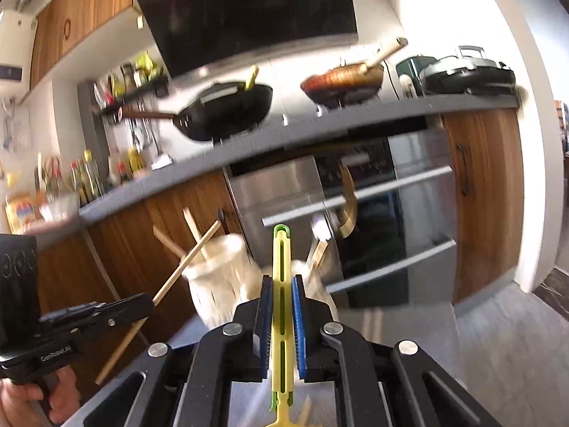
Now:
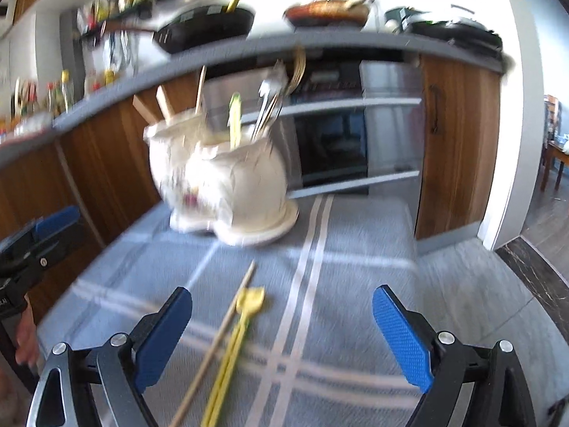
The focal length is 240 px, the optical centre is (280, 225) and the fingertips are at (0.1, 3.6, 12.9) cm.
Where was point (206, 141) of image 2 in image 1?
[251, 283]
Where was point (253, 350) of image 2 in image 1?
out of view
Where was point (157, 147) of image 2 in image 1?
[199, 289]
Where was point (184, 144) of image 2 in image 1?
[227, 286]
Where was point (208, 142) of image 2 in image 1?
[254, 282]
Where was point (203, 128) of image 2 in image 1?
[247, 265]
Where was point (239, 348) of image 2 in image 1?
out of view
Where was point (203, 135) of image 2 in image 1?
[247, 273]
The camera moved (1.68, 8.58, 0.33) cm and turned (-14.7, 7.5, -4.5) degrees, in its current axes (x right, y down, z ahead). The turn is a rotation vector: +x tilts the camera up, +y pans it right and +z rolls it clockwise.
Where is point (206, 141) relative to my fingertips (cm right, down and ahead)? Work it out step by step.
In image 1: (251, 283)
Lens distortion: too large to triangulate
Estimated depth ≈ 24.7 cm
Right of the camera ≈ -8.2 cm
Down from the camera ≈ -9.4 cm
From the fingertips = (right, down, depth) − fingertips = (-8.2, -9.4, 24.7) − (0.1, 3.6, 12.9) = (-8.3, -13.0, 11.8) cm
Between the fingers? no
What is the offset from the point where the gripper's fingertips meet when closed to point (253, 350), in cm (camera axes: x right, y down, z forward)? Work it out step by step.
In image 1: out of view, so can't triangulate
Estimated depth ≈ 16.3 cm
Right of the camera ≈ -2.0 cm
Down from the camera ≈ 9.4 cm
From the fingertips = (right, down, depth) − fingertips = (-2.0, 9.4, 16.3) − (0.1, 3.6, 12.9) = (-2.1, 5.8, 3.4) cm
Between the fingers? no
